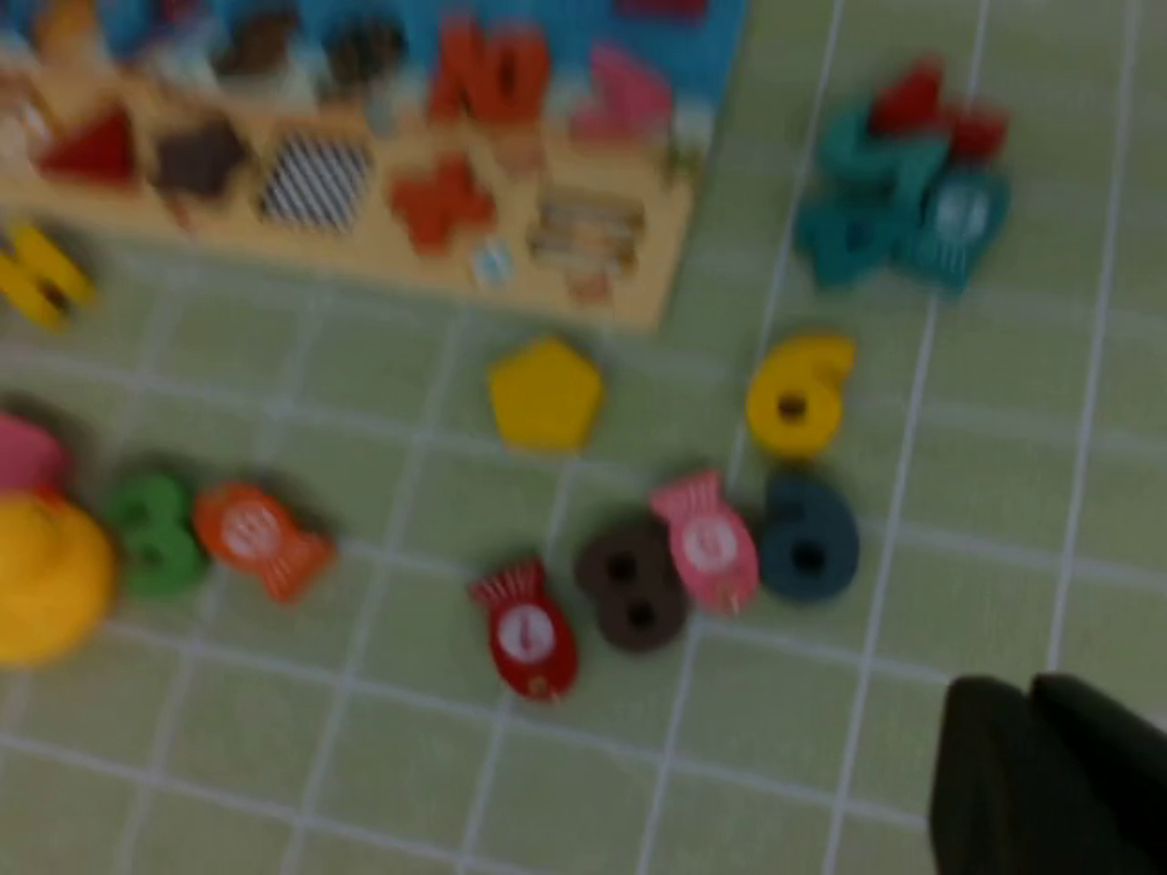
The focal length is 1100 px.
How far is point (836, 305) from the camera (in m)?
0.38
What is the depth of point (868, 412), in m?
0.36
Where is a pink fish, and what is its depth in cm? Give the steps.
Location: (710, 540)
Edge pixels: (682, 480), (737, 609)
Apparent size = √((737 - 682)² + (609 - 480)²) = 140 px
Real size ≈ 4.4 cm
Distance from the camera = focal length · real size / apparent size = 1100 · 4.4 / 140 = 34.6 cm
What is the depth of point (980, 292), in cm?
37.5
